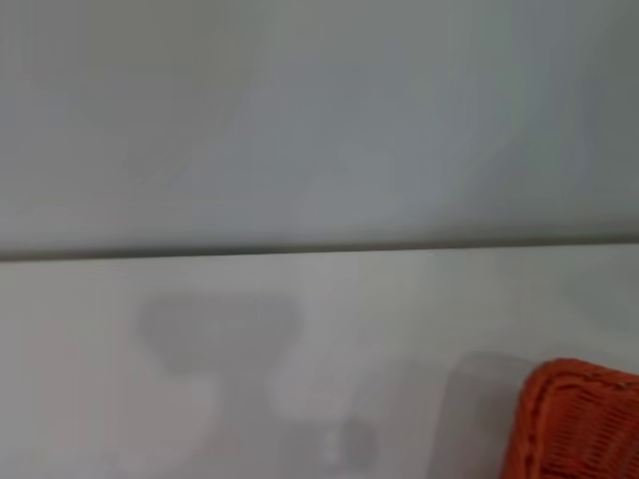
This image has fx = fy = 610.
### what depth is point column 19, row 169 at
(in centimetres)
That's 34.8cm.

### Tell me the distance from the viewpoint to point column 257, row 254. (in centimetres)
It's 45.2cm away.

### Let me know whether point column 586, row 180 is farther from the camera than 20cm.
Yes

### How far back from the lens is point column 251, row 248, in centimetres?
Point column 251, row 248 sits about 46.6cm away.

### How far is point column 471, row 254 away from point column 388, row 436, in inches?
~6.2in

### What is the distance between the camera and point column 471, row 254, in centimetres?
Point column 471, row 254 sits about 47.4cm away.

